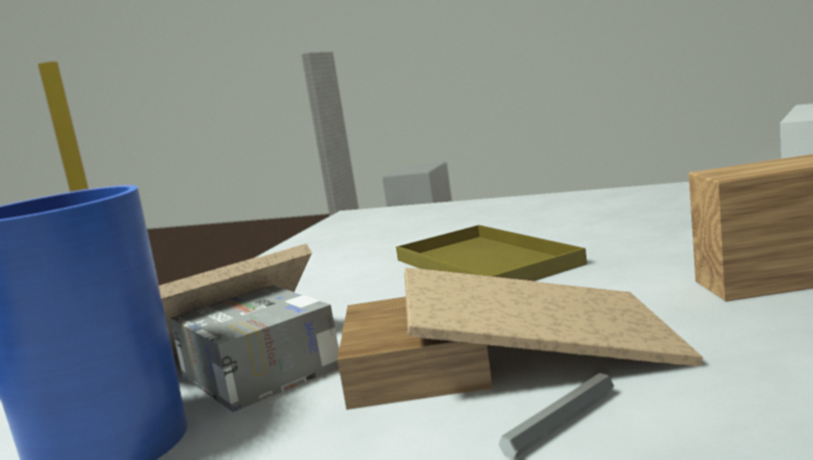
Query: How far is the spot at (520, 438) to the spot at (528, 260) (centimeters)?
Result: 24.9
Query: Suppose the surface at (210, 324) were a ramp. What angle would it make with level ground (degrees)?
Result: 0
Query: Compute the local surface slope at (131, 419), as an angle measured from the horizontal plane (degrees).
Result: 89
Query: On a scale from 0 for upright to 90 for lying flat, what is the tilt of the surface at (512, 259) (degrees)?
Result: 90
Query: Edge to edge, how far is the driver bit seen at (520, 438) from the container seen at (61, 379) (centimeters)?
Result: 13.9
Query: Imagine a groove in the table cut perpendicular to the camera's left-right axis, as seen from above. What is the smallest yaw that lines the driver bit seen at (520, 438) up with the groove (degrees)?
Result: 51
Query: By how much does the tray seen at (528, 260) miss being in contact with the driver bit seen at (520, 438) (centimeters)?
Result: 14.5
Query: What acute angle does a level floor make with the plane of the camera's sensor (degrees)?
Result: 78
